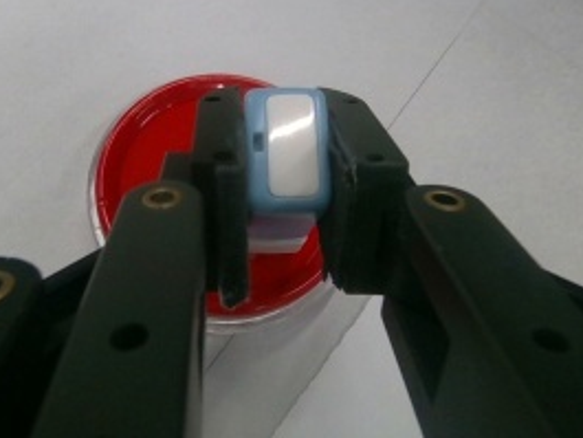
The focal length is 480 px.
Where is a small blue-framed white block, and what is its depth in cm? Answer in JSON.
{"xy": [284, 111], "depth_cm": 10.0}
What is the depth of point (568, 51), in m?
0.209
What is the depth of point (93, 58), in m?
0.166
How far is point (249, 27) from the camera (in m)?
0.184
